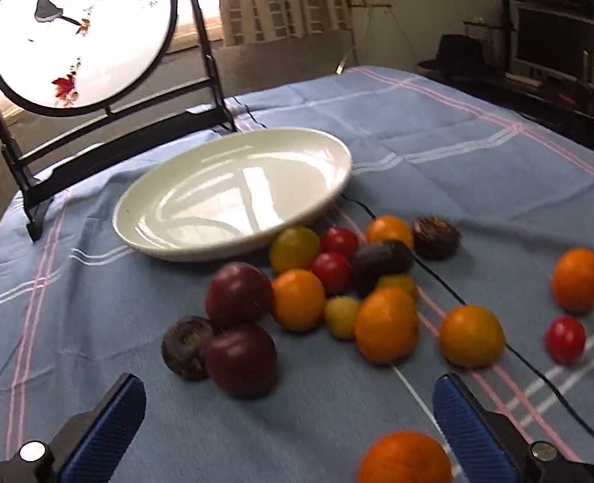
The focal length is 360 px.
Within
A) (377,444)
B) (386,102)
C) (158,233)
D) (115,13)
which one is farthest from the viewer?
(386,102)

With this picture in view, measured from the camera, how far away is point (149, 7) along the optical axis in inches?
16.25

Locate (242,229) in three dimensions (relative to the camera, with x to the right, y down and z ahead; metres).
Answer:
(-0.050, -0.012, 0.322)

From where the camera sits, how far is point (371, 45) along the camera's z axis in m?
1.23

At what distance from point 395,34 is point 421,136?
3.520 feet

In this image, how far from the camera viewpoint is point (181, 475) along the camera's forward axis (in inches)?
5.98

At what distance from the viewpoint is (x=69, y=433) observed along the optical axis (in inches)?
2.56

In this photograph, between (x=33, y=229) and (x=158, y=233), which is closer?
(x=158, y=233)

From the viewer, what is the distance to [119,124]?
1.08m

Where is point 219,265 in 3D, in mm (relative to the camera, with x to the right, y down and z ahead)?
(-65, 19, 290)

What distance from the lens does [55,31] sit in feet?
1.15

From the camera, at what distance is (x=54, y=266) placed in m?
0.34

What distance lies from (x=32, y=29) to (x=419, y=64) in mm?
1353

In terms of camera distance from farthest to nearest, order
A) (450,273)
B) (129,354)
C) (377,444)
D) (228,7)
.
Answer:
1. (228,7)
2. (450,273)
3. (129,354)
4. (377,444)

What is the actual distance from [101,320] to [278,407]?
0.17m

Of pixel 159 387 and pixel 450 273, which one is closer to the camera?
pixel 159 387

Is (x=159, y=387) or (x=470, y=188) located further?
(x=470, y=188)

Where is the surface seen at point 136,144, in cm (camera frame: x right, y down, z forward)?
(-24.9, -15.8, 50.2)

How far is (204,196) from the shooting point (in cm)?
38.9

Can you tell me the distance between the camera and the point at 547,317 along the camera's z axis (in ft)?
0.65

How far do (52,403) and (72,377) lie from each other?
0.03m

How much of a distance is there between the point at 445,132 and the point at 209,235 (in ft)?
1.19

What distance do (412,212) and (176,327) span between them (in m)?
0.22
